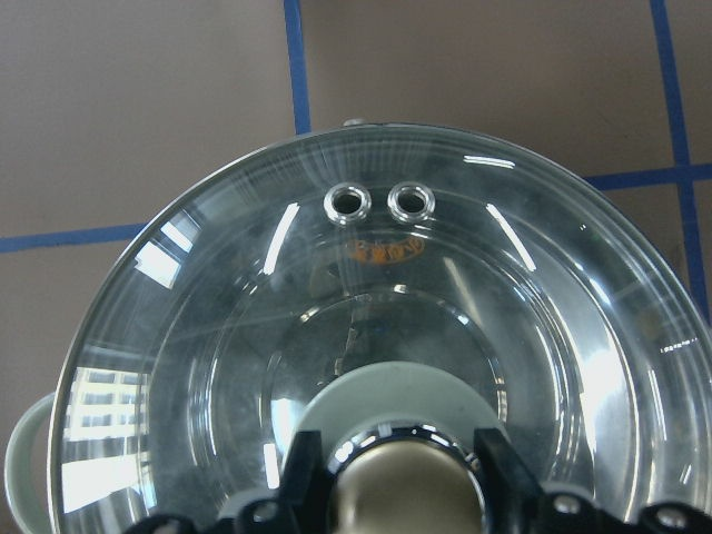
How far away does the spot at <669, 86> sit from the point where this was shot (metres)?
About 0.329 metres from the camera.
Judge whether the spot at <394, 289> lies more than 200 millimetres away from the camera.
yes
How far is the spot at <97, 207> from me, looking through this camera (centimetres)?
Somewhere near 33.3 centimetres.
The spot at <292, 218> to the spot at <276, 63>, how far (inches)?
About 5.8 inches apart.
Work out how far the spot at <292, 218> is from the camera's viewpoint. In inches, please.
Its depth is about 9.4 inches.
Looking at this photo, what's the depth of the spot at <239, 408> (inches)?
It's about 10.0 inches away.
